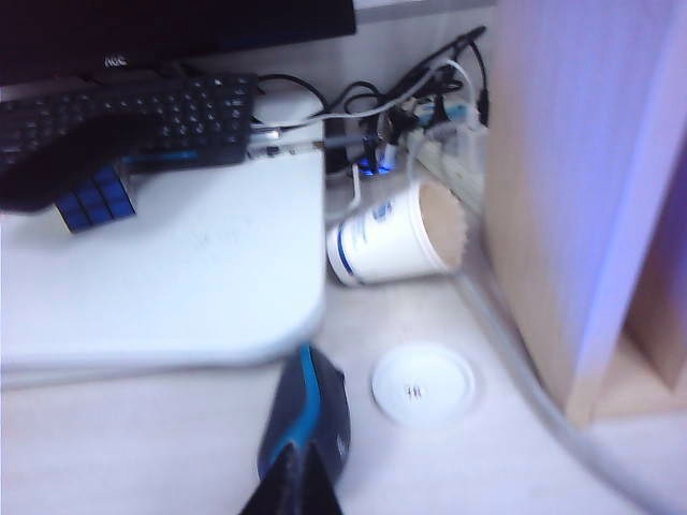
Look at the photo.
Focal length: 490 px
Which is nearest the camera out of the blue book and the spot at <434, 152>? I can't find the blue book in this picture.
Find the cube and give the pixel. <100, 200>
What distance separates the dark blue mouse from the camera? 27.3 centimetres
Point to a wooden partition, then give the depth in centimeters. <569, 182>, 26.1 centimetres
